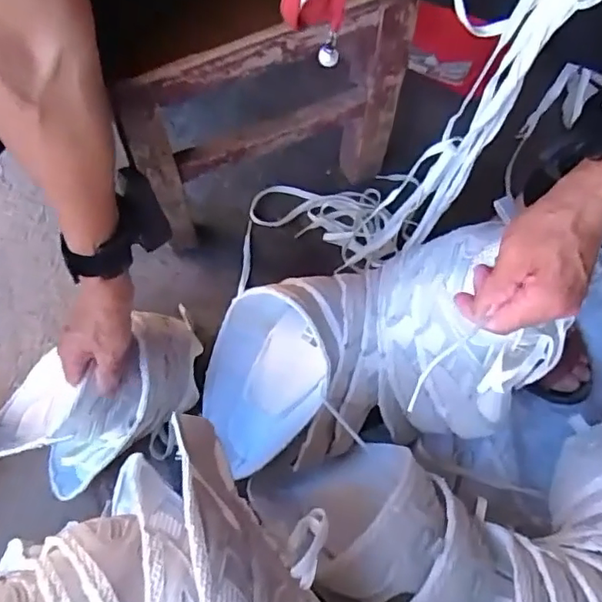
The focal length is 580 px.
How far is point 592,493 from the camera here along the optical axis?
1.976ft

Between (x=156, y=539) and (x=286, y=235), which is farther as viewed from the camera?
(x=286, y=235)

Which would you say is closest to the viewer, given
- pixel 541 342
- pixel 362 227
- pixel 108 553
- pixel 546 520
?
pixel 108 553

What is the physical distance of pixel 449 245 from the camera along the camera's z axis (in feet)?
1.731

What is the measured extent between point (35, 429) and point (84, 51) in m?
0.507

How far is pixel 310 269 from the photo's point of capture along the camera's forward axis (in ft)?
2.543

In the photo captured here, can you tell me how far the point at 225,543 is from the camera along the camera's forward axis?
39.8 cm

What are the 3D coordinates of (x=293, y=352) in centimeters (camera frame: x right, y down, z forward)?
(-0.8, 6.0, 67.1)

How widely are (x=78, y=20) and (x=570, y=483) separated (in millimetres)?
628

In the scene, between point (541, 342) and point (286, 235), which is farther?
point (286, 235)

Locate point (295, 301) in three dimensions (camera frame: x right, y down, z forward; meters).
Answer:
(-0.005, 0.000, 0.601)

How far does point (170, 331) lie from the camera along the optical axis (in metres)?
0.641

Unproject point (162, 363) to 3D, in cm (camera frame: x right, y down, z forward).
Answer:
(-14.4, 6.5, 60.3)

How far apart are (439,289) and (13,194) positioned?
607 millimetres

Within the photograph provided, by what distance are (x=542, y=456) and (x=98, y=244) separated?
56.5 centimetres

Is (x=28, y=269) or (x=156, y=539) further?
(x=28, y=269)

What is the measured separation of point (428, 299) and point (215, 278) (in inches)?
13.36

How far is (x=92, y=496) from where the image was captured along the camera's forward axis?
0.687 m

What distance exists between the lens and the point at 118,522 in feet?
1.418

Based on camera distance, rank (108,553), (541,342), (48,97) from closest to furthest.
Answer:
(48,97)
(108,553)
(541,342)

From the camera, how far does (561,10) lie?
0.411 m

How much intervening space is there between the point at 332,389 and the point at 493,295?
228mm

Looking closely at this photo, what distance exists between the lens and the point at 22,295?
76.9cm
